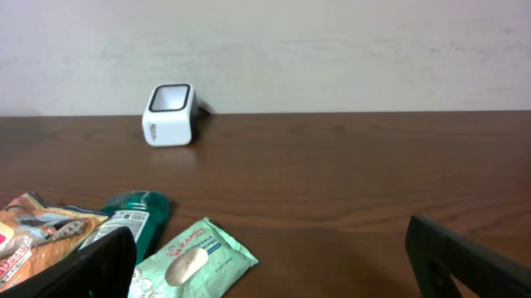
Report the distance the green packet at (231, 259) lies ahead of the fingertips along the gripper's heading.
approx. 11.8 cm
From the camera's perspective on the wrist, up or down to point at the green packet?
down
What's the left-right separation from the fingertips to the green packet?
left by 3.1 cm
